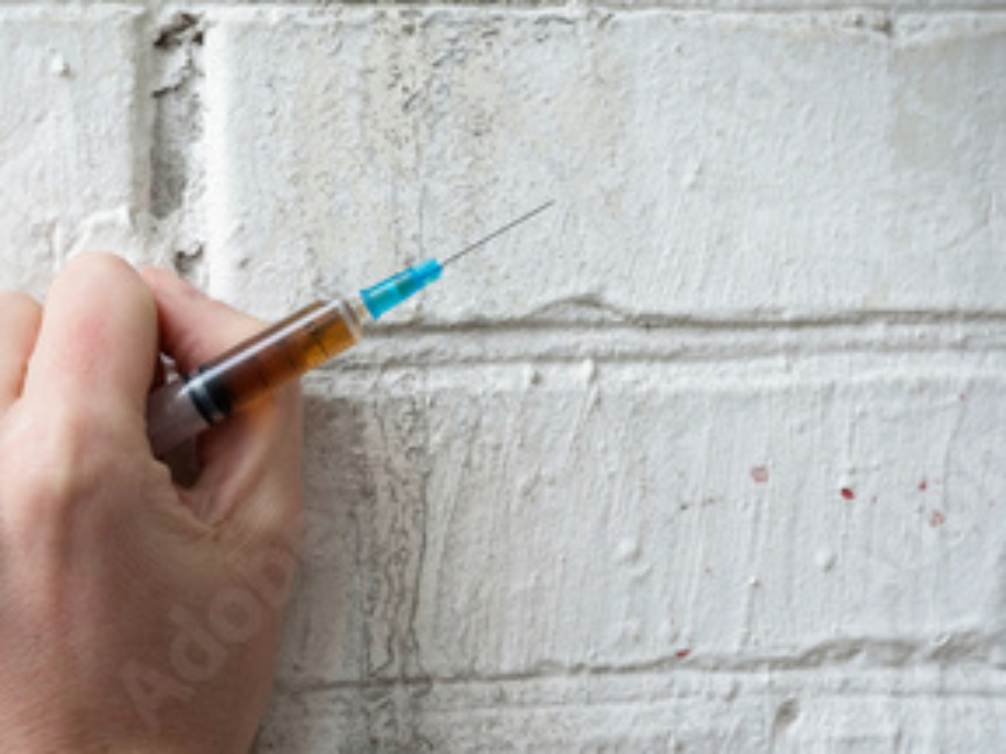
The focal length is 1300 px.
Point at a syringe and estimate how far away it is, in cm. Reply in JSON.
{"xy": [284, 350], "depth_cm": 26.1}
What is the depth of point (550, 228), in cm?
28.8
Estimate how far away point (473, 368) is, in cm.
28.9
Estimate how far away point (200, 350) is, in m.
0.270
